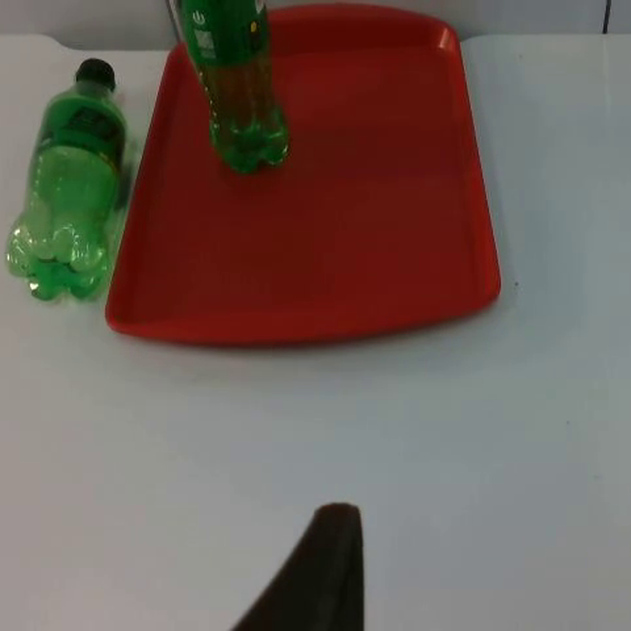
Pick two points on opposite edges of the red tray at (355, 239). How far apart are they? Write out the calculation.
Physical span ≈ 25.5 cm
Edges: (137, 186), (479, 161)
Apparent span = √((479 - 137)² + (186 - 161)²) = 343 px
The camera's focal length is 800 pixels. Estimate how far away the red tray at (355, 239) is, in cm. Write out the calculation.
Distance from the camera = focal length · physical span / apparent span = 800 · 25.5 / 343 = 59.5 cm
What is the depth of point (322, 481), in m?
0.439
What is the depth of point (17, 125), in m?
0.677
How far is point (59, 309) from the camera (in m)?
0.536
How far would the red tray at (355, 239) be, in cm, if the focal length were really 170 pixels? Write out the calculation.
Distance from the camera = focal length · physical span / apparent span = 170 · 25.5 / 343 = 12.6 cm
